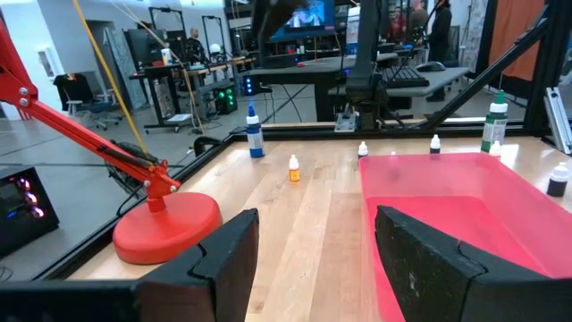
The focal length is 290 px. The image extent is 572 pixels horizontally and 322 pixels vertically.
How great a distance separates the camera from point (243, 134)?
807 millimetres

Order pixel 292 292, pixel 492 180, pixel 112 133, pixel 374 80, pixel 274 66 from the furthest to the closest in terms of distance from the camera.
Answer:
pixel 112 133 > pixel 274 66 > pixel 374 80 > pixel 492 180 > pixel 292 292

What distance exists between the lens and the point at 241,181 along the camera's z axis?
56.5cm

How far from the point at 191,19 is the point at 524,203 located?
4214 millimetres

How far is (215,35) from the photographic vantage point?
386.2cm

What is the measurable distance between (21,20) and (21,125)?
69.68 inches

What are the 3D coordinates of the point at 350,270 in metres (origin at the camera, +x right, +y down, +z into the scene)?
(0.069, 0.118, 0.321)

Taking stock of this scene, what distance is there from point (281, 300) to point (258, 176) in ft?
1.015

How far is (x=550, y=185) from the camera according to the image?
42.7cm

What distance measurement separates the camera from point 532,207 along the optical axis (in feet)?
1.057

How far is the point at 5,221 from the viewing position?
65.10 inches

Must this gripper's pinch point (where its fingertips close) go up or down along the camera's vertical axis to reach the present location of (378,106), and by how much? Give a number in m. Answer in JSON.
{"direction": "up", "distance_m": 0.158}

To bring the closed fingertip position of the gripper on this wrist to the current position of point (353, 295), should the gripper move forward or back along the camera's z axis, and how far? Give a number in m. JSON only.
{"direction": "forward", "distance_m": 0.178}

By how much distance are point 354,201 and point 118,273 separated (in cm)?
33.5

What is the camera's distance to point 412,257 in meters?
0.079

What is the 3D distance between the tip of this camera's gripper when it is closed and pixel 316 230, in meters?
0.296

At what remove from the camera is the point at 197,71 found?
3.173m

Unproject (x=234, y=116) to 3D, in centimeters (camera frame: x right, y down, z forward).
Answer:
(-66.5, -58.4, 358.5)

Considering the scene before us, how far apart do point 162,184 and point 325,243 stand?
0.237 meters

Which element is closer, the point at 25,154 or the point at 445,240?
the point at 445,240

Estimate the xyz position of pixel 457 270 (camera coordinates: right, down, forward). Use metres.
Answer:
(0.036, 0.023, 0.061)

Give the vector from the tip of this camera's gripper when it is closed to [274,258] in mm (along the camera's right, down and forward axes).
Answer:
(-26, 96, 240)

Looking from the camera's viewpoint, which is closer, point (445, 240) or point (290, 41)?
point (445, 240)

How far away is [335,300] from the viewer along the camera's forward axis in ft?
0.933

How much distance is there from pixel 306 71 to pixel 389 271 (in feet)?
3.968

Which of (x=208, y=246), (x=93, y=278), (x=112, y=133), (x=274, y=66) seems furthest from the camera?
(x=112, y=133)

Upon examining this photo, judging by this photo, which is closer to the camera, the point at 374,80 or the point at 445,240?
the point at 445,240
